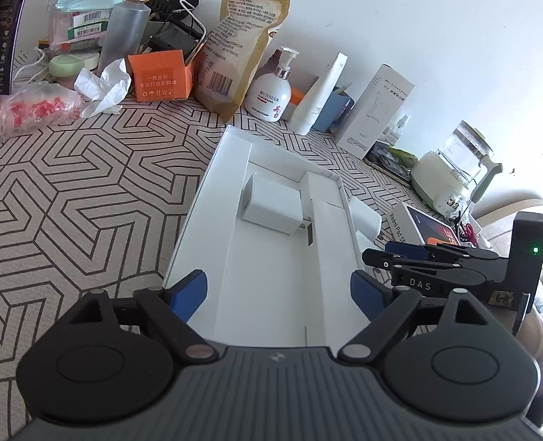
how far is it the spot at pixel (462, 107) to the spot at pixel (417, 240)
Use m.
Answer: Around 0.587 m.
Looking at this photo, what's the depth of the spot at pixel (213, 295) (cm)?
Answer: Around 16.7 cm.
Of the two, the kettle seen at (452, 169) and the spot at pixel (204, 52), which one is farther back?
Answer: The kettle seen at (452, 169).
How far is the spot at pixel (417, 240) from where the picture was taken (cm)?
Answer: Around 36.8 cm.
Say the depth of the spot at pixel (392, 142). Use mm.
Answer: Around 663 mm.
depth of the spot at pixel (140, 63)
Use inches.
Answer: Around 11.3 in.
